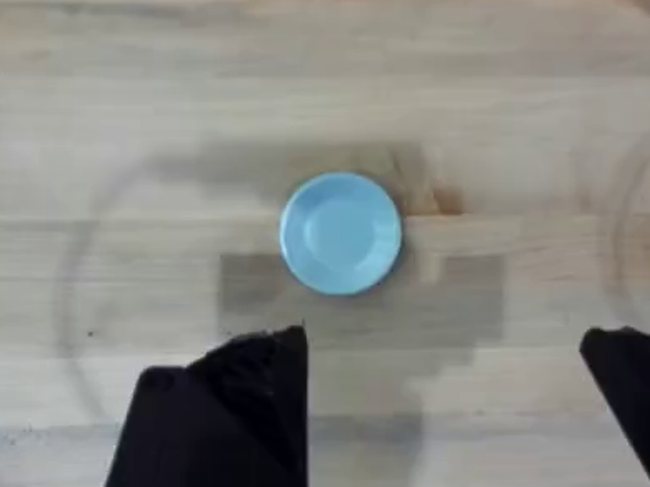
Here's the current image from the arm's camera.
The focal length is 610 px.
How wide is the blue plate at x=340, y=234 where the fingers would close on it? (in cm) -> ~8 cm.
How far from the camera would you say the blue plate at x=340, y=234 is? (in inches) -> ~16 in.
